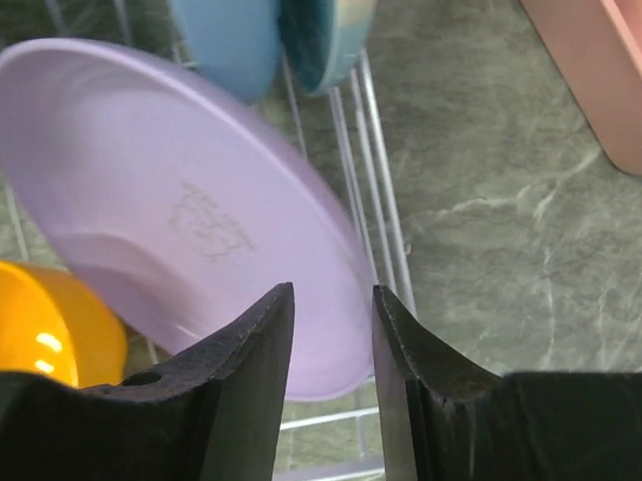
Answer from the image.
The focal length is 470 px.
Question: what depth is the spot at (x=525, y=144) at
(in centimetres)
Answer: 28.8 cm

Question: Please tell me the depth of the spot at (x=558, y=177) as seen from the camera. (in centimetres)
Answer: 28.9 cm

Question: Please report the distance between the lens and the spot at (x=177, y=136). (in centimetres)
Answer: 18.4 cm

Question: Is it more than 10 cm from the camera to the spot at (x=589, y=296)? Write 1 for yes and 0 for no.
Answer: 1

Question: The spot at (x=571, y=216) is how far from the camera in centimetres?
Answer: 29.1 cm

